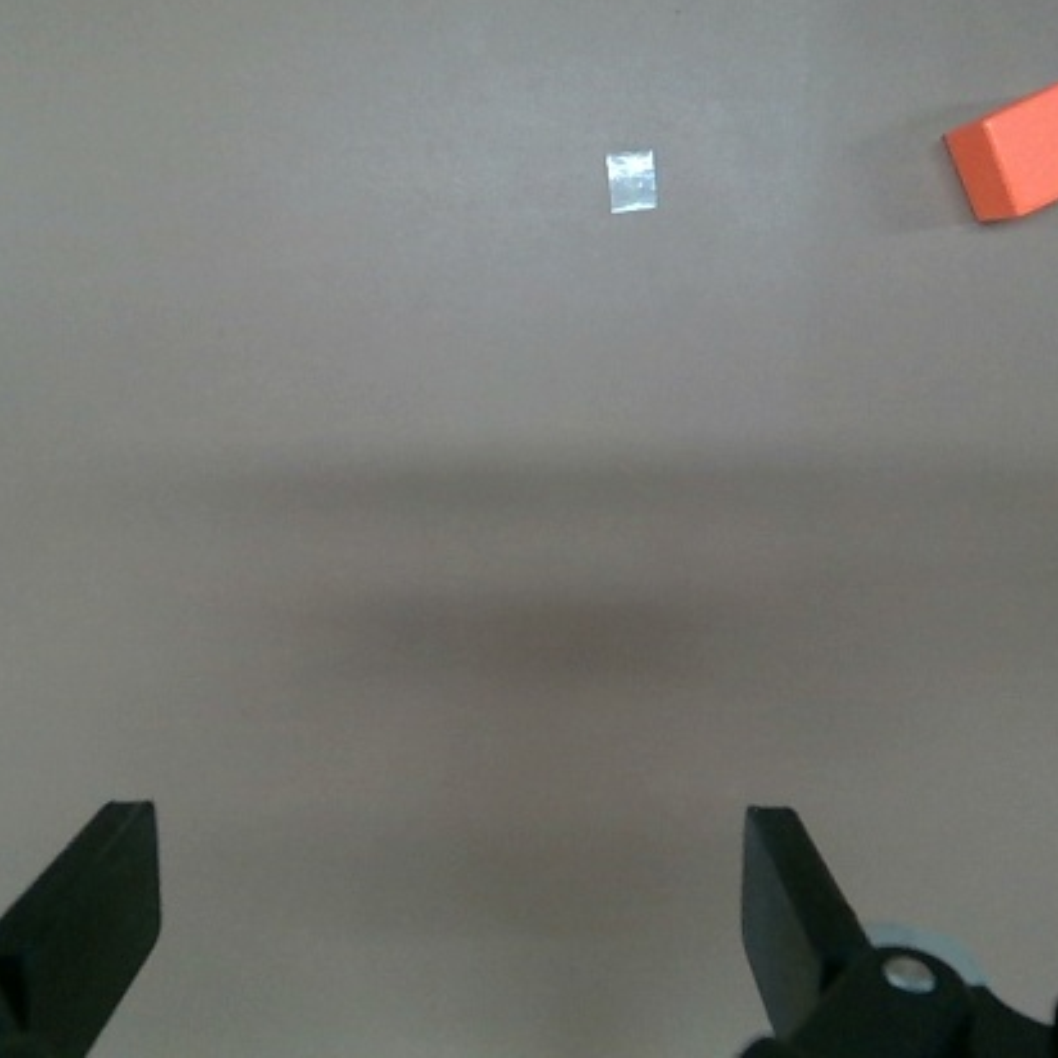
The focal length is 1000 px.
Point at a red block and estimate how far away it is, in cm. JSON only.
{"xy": [1031, 152], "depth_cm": 46.5}
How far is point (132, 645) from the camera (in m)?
0.575
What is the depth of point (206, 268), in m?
0.538
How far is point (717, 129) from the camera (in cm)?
51.5
